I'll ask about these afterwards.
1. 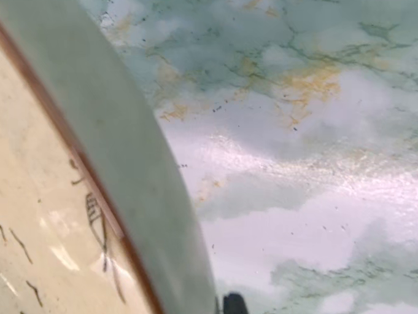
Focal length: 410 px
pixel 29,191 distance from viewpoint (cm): 15.4
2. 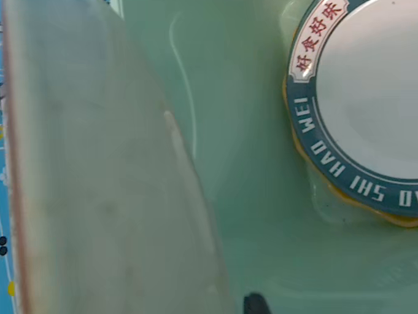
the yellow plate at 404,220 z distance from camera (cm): 31.1
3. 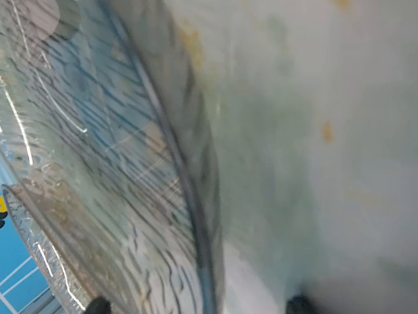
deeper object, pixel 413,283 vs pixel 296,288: pixel 296,288
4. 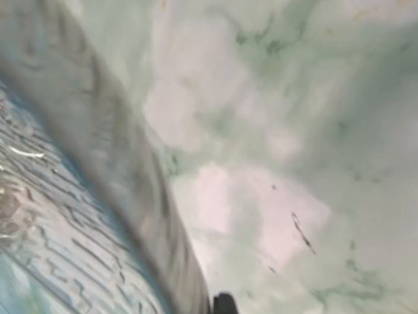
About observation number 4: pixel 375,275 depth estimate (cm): 13.3
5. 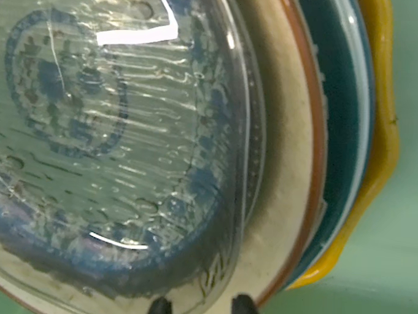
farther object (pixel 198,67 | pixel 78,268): pixel 78,268
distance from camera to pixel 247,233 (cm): 12.0
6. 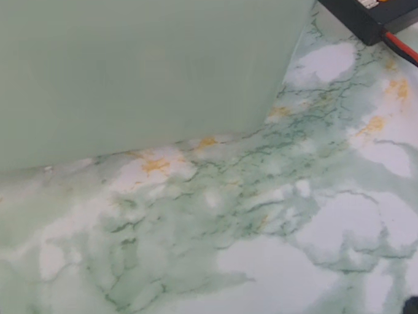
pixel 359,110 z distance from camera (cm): 23.8
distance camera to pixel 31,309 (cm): 17.4
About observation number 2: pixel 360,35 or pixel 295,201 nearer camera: pixel 360,35
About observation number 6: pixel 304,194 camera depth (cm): 21.0
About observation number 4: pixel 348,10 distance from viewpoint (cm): 9.5
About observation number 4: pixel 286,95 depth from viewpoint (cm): 11.7
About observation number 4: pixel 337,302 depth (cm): 14.9
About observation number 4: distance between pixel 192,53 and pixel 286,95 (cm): 3.3
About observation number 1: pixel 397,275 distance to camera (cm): 20.9
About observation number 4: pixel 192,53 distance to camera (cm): 12.8
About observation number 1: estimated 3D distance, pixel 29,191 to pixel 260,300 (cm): 14.9
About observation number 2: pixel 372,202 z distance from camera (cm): 31.2
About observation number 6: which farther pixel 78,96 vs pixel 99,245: pixel 99,245
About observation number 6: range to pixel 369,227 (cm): 20.6
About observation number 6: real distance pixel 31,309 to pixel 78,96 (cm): 8.2
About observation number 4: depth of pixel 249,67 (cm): 11.9
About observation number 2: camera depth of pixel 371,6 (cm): 30.0
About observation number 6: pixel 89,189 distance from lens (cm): 20.0
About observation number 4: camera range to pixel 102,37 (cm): 14.8
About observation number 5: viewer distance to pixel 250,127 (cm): 10.1
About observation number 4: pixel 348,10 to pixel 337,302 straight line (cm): 9.4
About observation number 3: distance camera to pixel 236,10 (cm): 6.2
